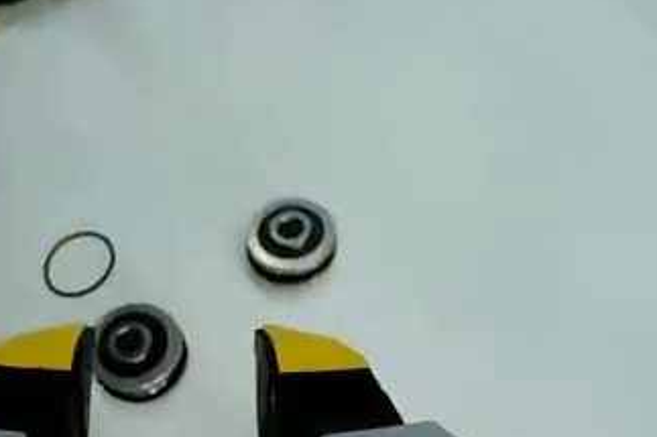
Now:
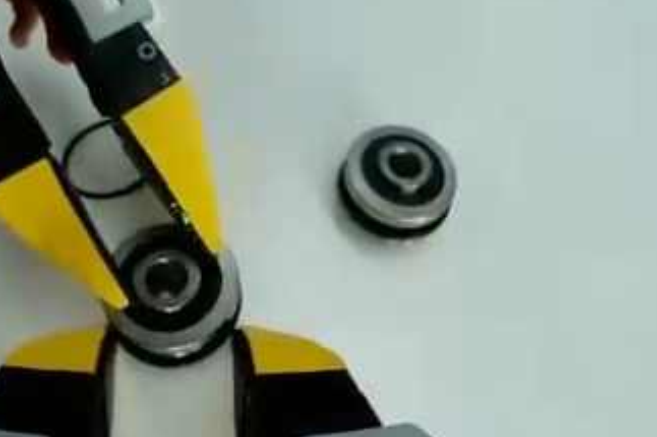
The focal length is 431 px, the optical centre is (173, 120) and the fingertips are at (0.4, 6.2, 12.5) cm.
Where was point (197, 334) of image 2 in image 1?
[156, 376]
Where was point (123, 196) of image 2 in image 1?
[93, 291]
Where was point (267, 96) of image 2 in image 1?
[187, 192]
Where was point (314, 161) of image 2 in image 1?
[227, 236]
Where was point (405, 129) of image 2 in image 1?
[293, 199]
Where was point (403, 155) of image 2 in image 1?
[288, 222]
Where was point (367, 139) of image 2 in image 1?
[262, 214]
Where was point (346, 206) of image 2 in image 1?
[253, 266]
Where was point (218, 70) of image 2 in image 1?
[149, 173]
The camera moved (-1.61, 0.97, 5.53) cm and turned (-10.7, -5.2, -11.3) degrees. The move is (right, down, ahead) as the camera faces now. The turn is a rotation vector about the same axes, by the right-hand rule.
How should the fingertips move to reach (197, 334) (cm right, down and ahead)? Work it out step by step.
Same point in image 1: (156, 376)
Lens distortion: too large to triangulate
Estimated depth ≈ 10.6 cm
Right of the camera ≈ 0.6 cm
Down from the camera ≈ 5.8 cm
Offset = (right, down, depth) - fingertips = (0.6, 5.8, 10.6) - (0.4, 6.2, 12.5) = (0.2, -0.4, -1.9) cm
Between the fingers? yes
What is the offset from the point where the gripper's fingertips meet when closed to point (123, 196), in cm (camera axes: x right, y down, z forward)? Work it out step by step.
Same point in image 1: (93, 291)
Lens distortion: too large to triangulate
Estimated depth ≈ 16.4 cm
Right of the camera = (x - centre x) · depth / focal length = (123 - 173) · 16.4 / 431 = -1.9 cm
Down from the camera = (y - centre y) · depth / focal length = (196 - 120) · 16.4 / 431 = 2.9 cm
Offset = (right, down, depth) - fingertips = (-1.9, 2.9, 16.4) - (0.4, 6.2, 12.5) = (-2.3, -3.3, 3.9) cm
Between the fingers? no
